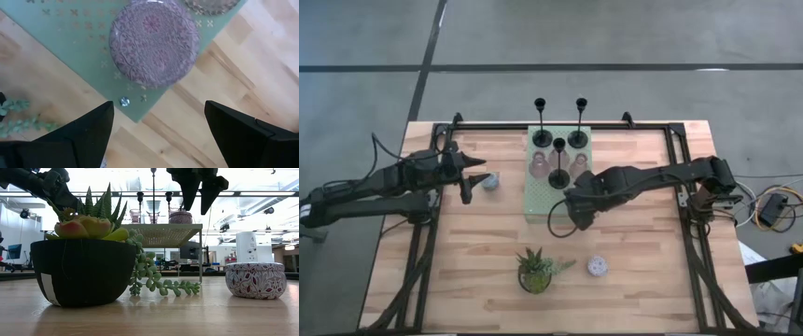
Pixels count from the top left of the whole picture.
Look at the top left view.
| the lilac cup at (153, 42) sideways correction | left 8 millimeters |
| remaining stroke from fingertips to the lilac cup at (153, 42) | 8 millimeters |
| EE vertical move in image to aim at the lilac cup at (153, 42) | up |
